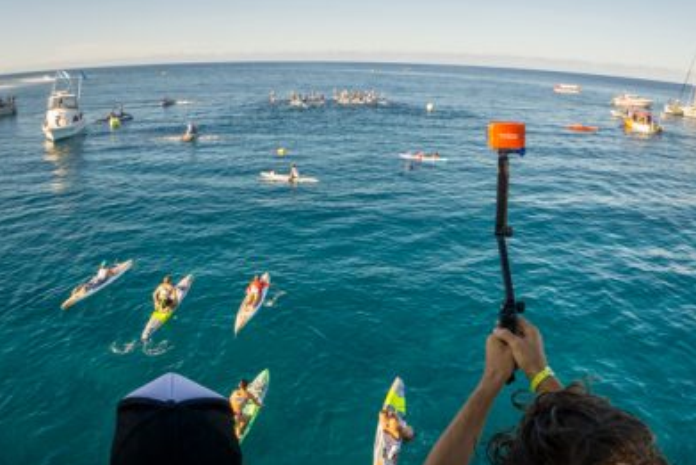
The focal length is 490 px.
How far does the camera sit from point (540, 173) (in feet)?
167

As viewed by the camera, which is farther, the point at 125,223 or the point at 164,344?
the point at 125,223

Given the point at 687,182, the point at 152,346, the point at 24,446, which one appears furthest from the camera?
the point at 687,182

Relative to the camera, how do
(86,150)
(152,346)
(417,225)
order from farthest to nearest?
(86,150)
(417,225)
(152,346)

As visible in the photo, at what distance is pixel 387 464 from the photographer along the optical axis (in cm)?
1407

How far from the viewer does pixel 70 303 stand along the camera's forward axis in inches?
957

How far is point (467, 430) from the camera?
291 cm

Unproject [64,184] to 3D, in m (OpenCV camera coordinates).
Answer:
(-26.17, -4.34, 47.35)

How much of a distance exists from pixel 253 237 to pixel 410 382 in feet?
58.4

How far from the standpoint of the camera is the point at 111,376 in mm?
18692

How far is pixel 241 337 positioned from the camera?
20.9 metres

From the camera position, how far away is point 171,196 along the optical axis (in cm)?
4223

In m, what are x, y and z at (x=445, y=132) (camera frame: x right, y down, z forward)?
(15.18, -15.20, 75.66)

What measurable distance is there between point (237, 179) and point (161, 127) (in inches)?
1507

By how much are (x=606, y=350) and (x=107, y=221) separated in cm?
3331

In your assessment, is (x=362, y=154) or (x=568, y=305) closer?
(x=568, y=305)

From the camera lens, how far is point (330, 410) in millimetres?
16746

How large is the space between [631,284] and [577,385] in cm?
2739

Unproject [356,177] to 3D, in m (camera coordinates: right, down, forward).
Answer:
(0.94, -5.22, 47.53)

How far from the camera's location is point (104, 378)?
18.6m

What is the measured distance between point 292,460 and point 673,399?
1385cm

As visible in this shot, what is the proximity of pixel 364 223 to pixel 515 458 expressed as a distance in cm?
3295

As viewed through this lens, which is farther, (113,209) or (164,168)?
(164,168)
